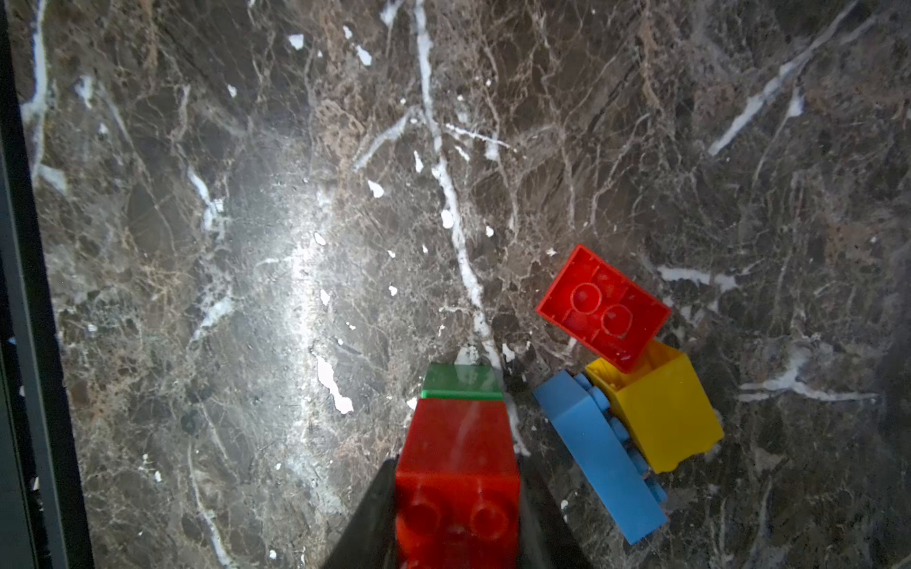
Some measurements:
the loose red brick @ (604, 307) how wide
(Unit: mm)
around 32 mm
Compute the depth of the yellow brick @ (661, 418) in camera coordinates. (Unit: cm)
around 13.0 cm
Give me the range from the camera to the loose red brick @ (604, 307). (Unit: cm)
around 13.5 cm
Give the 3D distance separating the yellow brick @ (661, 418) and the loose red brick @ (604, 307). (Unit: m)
around 0.047 m
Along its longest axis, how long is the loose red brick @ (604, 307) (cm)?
around 4.7 cm
